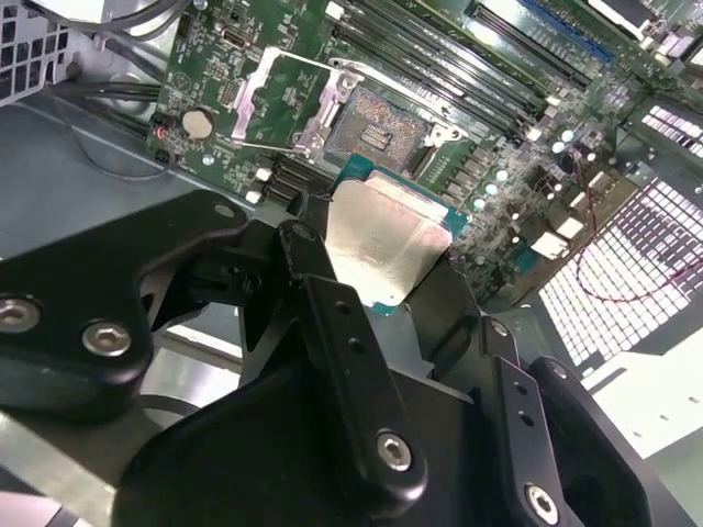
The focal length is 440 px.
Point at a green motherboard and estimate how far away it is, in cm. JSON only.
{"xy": [497, 103], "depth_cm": 28.7}
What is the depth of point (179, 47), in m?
0.28
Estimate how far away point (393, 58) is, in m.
0.27
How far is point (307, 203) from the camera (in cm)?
12.9
